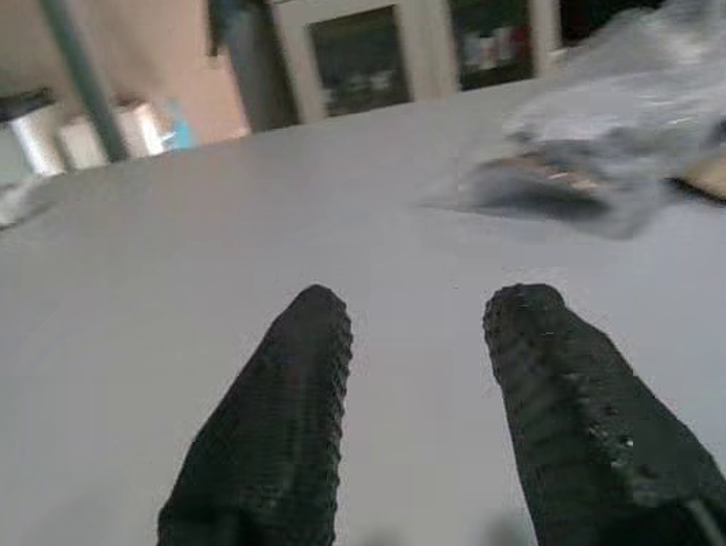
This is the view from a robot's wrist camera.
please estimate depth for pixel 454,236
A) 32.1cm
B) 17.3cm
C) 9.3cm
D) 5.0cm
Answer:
A
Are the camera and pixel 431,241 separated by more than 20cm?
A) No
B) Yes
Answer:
B
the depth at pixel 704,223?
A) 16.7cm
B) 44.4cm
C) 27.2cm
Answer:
C
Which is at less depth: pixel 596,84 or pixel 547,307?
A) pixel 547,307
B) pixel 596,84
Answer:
A
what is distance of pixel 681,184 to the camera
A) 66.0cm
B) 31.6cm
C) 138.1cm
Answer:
B
